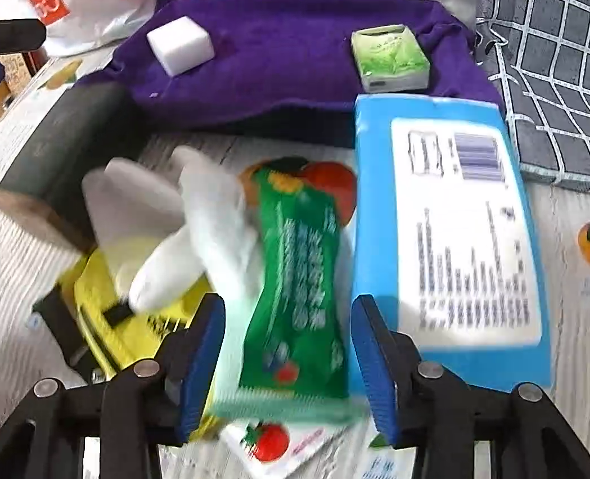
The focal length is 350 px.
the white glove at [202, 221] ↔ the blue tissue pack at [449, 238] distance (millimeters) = 116
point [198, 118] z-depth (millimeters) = 235
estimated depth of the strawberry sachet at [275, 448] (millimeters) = 146
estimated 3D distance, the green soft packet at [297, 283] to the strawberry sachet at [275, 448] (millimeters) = 84
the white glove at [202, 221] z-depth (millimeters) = 169
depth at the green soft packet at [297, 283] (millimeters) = 167
